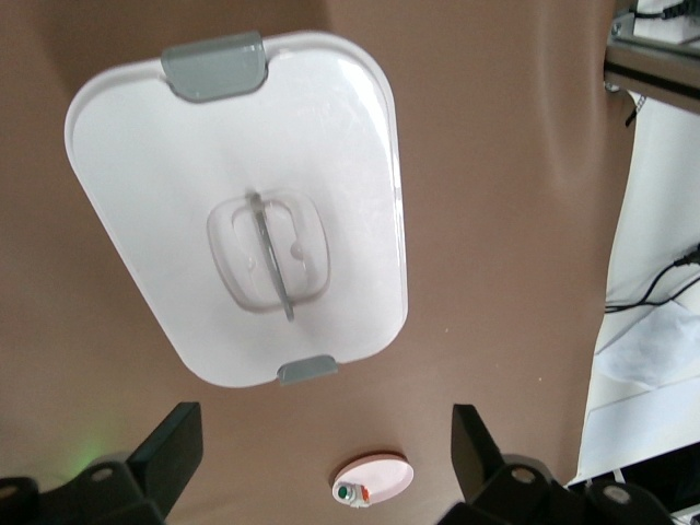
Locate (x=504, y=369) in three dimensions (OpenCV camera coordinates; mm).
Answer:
(286, 193, 799)

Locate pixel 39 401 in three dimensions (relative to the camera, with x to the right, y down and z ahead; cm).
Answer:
(-45.5, 19.6, 61.0)

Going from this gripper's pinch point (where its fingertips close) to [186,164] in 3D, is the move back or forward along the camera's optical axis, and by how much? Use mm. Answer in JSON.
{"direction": "forward", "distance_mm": 142}

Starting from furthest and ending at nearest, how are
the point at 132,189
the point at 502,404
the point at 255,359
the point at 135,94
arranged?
the point at 502,404 > the point at 255,359 > the point at 132,189 > the point at 135,94

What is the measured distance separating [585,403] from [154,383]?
0.886m

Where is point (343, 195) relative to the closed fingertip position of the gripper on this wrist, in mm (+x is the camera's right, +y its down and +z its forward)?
(3, -121, 182)

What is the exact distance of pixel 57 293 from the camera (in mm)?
514

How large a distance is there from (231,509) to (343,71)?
0.921m

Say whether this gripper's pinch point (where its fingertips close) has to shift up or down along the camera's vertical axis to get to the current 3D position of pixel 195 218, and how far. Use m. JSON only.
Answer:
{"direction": "up", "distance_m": 0.101}

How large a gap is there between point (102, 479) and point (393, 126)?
0.287 metres

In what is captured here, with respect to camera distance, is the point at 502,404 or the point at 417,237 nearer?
the point at 417,237

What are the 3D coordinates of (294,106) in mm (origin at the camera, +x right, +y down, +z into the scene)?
(-41, -113, 297)

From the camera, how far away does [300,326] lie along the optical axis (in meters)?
0.422

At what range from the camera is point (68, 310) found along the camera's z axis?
53.0 cm

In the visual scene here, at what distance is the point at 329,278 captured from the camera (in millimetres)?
395

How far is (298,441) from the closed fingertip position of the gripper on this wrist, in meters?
0.692

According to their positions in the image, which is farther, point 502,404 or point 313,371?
point 502,404

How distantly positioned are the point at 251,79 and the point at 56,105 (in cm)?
24.8

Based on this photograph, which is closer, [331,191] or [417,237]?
[331,191]

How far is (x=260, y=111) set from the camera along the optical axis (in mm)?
294

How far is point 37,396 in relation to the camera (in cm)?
60.2

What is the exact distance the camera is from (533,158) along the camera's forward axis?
538 millimetres

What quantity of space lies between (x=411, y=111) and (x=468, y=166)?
0.353 ft

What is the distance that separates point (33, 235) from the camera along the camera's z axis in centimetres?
46.7

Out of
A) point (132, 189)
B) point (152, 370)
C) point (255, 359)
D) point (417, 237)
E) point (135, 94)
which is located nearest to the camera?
point (135, 94)

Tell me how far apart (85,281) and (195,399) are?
0.858 feet

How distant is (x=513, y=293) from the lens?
2.229ft
